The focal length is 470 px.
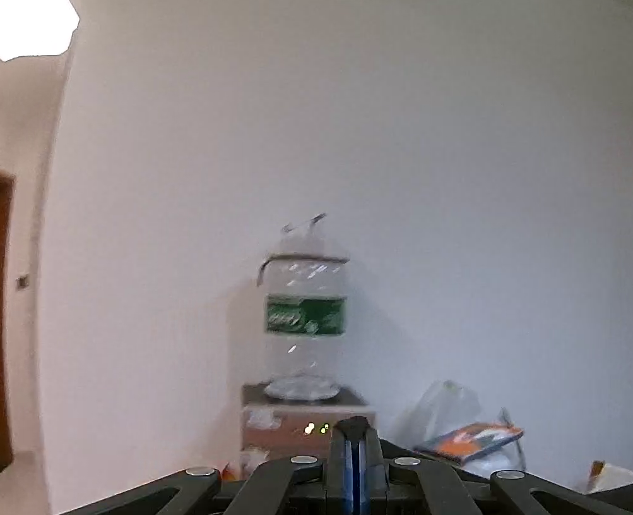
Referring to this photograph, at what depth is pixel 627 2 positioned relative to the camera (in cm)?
140.7

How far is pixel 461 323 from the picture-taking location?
1196mm

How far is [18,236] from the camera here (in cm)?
299.8

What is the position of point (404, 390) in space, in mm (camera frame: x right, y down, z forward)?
(222, 337, 1159)

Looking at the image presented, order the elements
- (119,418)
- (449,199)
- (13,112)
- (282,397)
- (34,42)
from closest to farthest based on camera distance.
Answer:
(282,397), (119,418), (449,199), (34,42), (13,112)

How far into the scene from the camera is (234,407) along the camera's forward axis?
1104 millimetres

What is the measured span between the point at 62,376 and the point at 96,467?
250mm

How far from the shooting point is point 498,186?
1.244 metres

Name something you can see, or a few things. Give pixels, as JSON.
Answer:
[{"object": "water dispenser", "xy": [305, 389]}]

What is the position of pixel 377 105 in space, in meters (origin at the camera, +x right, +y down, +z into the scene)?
(0.154, -0.408, 1.213)

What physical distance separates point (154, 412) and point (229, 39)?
0.981 m

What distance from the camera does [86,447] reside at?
1049 mm

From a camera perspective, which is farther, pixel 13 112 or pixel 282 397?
pixel 13 112

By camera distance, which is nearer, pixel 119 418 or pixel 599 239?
pixel 119 418

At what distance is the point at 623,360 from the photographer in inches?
49.83

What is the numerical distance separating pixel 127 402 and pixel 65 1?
1.701 metres

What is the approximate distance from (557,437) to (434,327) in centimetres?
54.4

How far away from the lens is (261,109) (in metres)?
1.171
